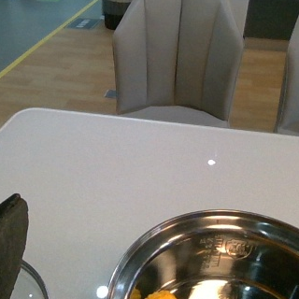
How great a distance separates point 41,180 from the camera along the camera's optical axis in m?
0.666

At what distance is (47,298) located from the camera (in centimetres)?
46.4

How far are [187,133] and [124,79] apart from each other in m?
0.679

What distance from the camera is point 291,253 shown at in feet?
1.244

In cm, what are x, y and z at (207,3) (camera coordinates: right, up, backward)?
(21.4, 53.7, -134.4)

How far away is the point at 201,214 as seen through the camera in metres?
0.399

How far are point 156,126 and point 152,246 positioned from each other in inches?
18.68

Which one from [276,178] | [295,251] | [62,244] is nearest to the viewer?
[295,251]

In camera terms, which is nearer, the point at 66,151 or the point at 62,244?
the point at 62,244

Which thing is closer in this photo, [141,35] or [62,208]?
[62,208]

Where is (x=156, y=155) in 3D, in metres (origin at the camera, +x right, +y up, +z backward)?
(0.013, -0.011, -0.736)

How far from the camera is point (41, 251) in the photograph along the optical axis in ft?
1.754

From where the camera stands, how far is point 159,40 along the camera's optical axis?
1.416 m

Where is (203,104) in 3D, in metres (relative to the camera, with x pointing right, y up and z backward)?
(0.214, 0.178, -1.489)

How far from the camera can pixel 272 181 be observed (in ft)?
2.237

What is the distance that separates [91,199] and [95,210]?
2.7 cm

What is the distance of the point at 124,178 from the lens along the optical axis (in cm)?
68.0

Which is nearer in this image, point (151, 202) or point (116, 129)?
point (151, 202)

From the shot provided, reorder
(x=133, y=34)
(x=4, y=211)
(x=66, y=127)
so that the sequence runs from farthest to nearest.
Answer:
(x=133, y=34), (x=66, y=127), (x=4, y=211)

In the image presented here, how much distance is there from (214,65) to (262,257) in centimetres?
109.0

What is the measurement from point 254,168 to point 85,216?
1.079ft

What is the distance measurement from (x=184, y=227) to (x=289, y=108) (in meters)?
1.118

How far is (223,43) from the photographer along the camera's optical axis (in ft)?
4.367
